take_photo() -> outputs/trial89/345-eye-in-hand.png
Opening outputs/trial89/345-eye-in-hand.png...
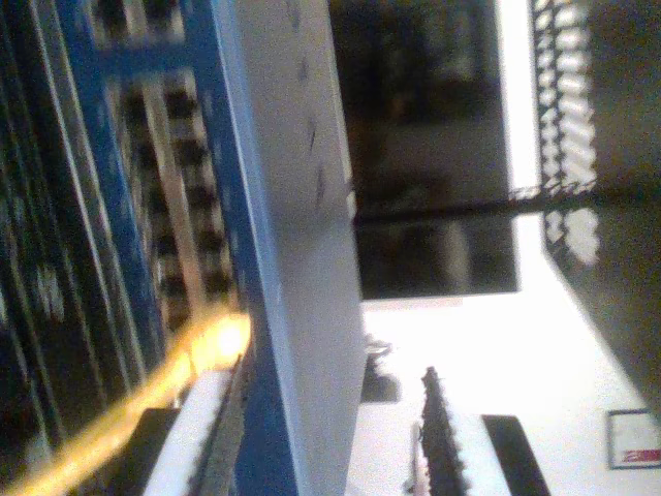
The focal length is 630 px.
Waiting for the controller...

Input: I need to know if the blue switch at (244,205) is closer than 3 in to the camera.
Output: Nope.
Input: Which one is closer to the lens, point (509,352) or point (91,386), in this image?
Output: Point (91,386).
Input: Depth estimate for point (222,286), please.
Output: 7.3 in.
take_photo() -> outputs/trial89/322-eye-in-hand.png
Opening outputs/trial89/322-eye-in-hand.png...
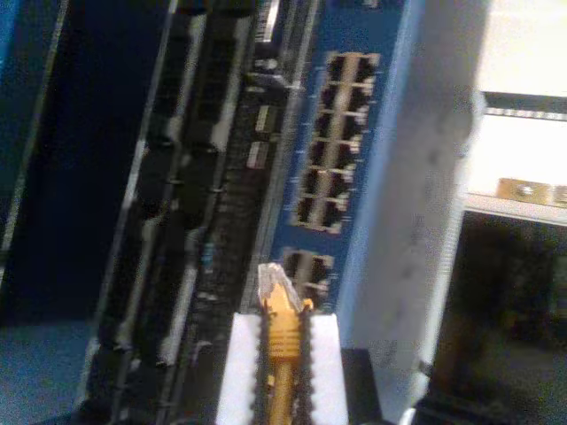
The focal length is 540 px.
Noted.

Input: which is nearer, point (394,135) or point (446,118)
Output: Point (394,135).
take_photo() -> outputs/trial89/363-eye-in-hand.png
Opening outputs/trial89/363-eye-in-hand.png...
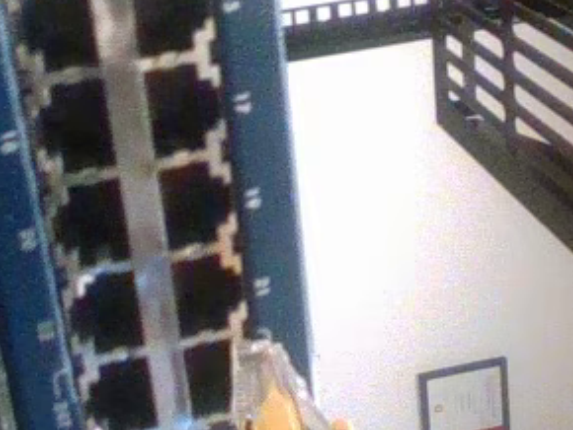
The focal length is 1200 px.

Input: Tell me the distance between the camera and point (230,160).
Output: 6.4 in.
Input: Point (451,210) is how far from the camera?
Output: 143.6 in.
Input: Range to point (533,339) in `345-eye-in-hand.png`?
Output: 126.3 in.
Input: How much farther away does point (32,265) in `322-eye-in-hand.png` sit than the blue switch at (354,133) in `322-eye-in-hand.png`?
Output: 4.8 in.
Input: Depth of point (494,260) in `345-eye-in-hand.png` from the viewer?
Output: 109.0 in.
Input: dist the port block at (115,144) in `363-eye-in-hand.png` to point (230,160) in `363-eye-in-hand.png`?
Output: 0.6 in.
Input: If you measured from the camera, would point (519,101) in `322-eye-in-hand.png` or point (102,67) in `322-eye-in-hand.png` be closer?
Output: Point (102,67) in `322-eye-in-hand.png`.
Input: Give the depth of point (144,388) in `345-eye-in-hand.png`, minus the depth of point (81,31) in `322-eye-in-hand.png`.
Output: -7.1 in.
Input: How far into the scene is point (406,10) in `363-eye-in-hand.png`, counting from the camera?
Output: 36.8 in.
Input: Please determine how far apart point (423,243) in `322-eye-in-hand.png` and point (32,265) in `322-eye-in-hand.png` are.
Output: 10.7 in.
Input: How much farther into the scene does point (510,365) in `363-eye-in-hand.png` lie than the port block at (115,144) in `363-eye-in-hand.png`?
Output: 149.3 in.
